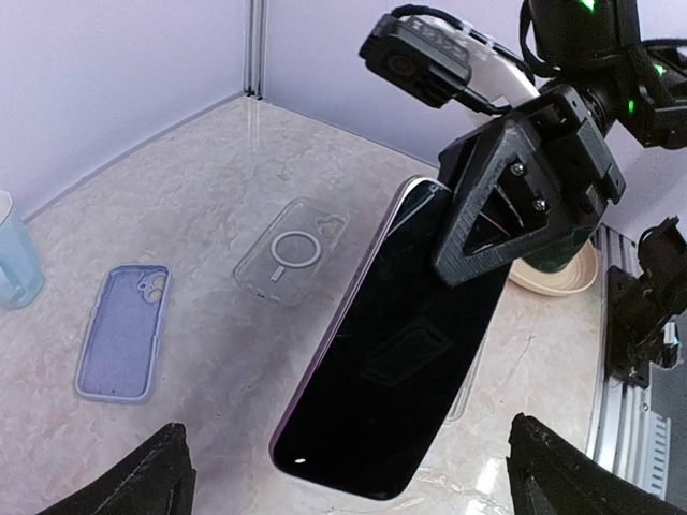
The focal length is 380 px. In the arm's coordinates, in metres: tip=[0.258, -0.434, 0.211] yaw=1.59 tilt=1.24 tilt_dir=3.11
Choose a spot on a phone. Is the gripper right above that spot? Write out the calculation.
Phone: pixel (368, 408)
Where the gripper would land: (325, 491)
Error right in the image: about 0.016 m
Error up in the image: about 0.033 m
Image right, in the arm's axes = (cos(yaw), sin(yaw)) = (cos(1.59), sin(1.59)) = (-0.019, 1.000)
Image up, in the arm's axes = (-sin(yaw), cos(yaw)) = (-1.000, -0.019)
Move = error right * image right + error up * image up = 0.016 * (-0.019, 1.000) + 0.033 * (-1.000, -0.019) = (-0.033, 0.015) m
New position = tip + move = (0.258, -0.434) + (-0.033, 0.015) = (0.225, -0.419) m
Distance to move = sqrt((-0.033)^2 + 0.015^2) = 0.036 m
Lined up (within 0.02 m)? 0.036 >= 0.02, so no
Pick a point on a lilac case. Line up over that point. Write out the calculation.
Lilac case: pixel (120, 351)
Where the gripper would land: (325, 491)
Error right in the image: about -0.182 m
Error up in the image: about 0.123 m
Image right, in the arm's axes = (cos(yaw), sin(yaw)) = (cos(1.59), sin(1.59)) = (-0.019, 1.000)
Image up, in the arm's axes = (-sin(yaw), cos(yaw)) = (-1.000, -0.019)
Move = error right * image right + error up * image up = -0.182 * (-0.019, 1.000) + 0.123 * (-1.000, -0.019) = (-0.120, -0.184) m
New position = tip + move = (0.258, -0.434) + (-0.120, -0.184) = (0.138, -0.618) m
Distance to move = sqrt((-0.120)^2 + (-0.184)^2) = 0.220 m
Lined up before moving (within 0.02 m)? 0.220 >= 0.02, so no
